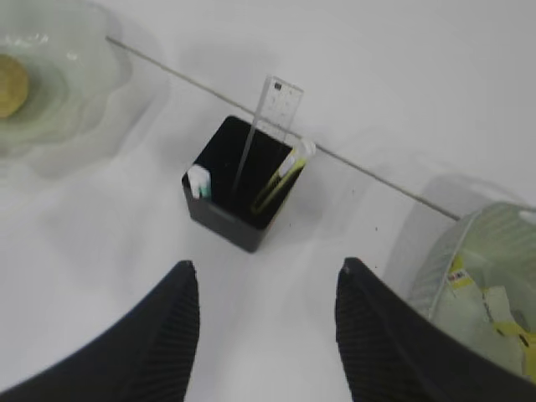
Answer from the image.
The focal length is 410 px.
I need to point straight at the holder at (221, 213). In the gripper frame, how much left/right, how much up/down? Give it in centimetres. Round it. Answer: Left 3cm and down 8cm.
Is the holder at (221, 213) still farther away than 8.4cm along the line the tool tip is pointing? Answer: Yes.
